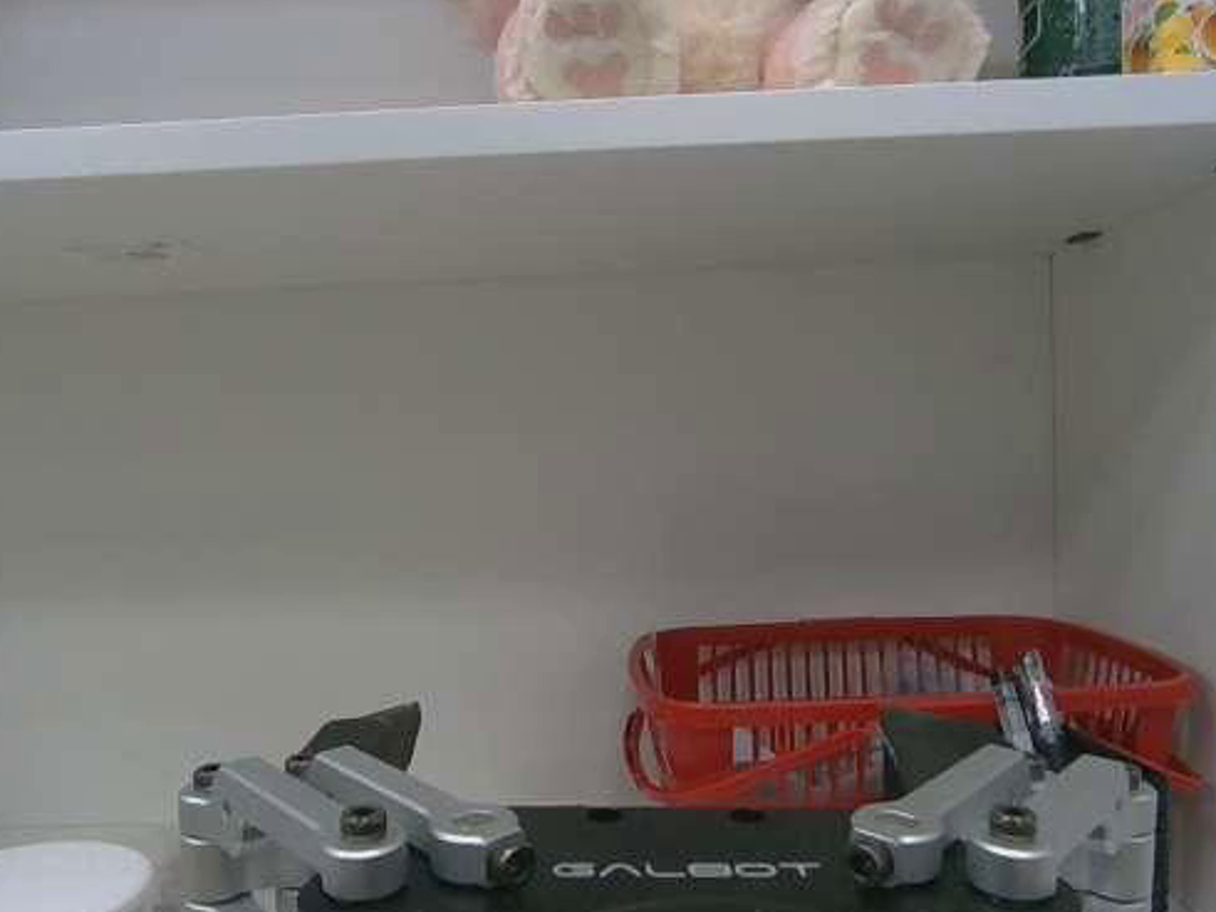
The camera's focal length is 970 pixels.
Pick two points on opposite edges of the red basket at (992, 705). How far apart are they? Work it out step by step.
Real size ≈ 26.4 cm
Edges: (626, 724), (1193, 696)
Apparent size = √((1193 - 626)² + (724 - 696)²) = 568 px
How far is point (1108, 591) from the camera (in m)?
0.513
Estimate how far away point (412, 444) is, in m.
0.585
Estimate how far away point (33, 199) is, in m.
0.368
